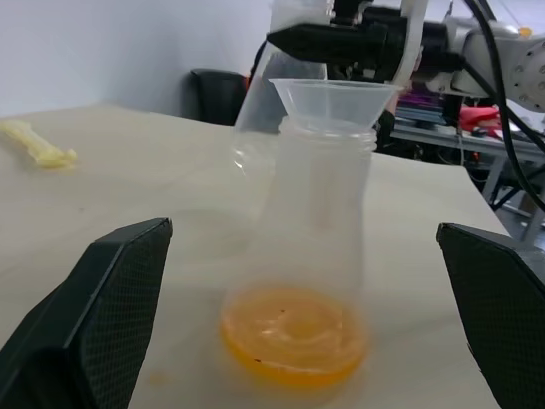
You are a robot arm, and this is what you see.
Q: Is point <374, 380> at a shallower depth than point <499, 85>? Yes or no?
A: yes
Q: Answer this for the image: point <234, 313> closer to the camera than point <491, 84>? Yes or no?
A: yes
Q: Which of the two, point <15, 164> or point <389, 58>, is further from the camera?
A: point <15, 164>
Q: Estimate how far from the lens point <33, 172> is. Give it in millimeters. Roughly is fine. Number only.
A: 429
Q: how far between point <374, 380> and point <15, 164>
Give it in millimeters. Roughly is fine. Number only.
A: 440
